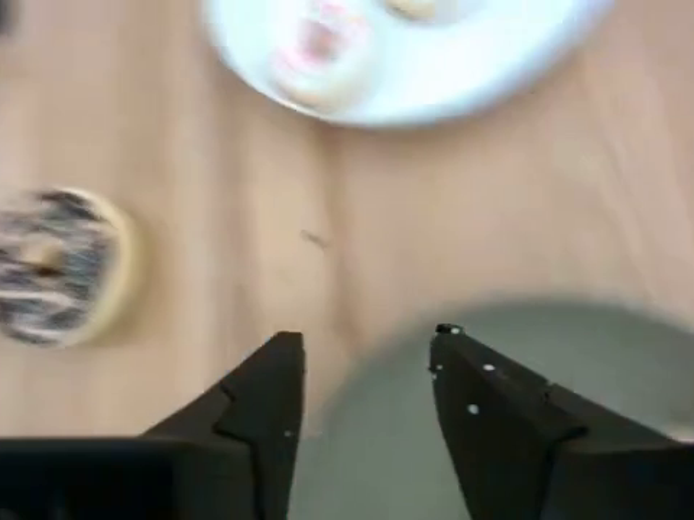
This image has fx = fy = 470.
1. Between the spot at <472, 172> and the spot at <470, 315>, how far is it? (in cm) Roughly is fine.
7
2. I wonder if the spot at <65, 413> is further away from the camera than the spot at <503, 376>.
Yep.
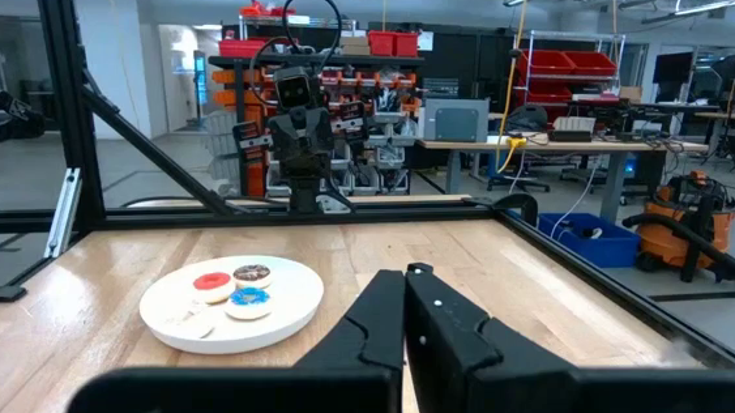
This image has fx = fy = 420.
3. Between the spot at <299, 331> and the spot at <73, 222>, how far is it? (in cm) Roughly is fine.
49
4. I wonder if the spot at <299, 331> is further away from the camera than the spot at <417, 93>.
Nope.
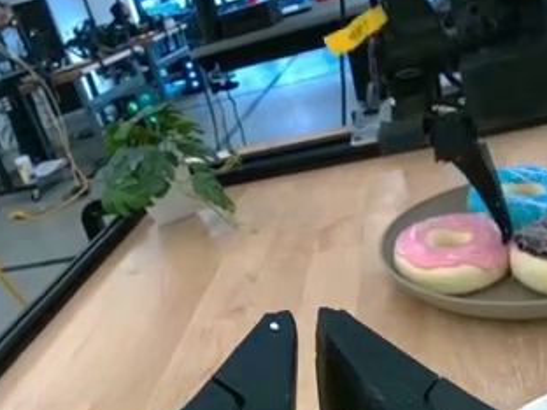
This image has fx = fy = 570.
5. Between the spot at <114, 226> and the spot at <37, 272>, how far is it? (in cm) Roughly is fine.
235
6. I wonder if the spot at <37, 272> is further away from the camera than the spot at <291, 18>.
Yep.
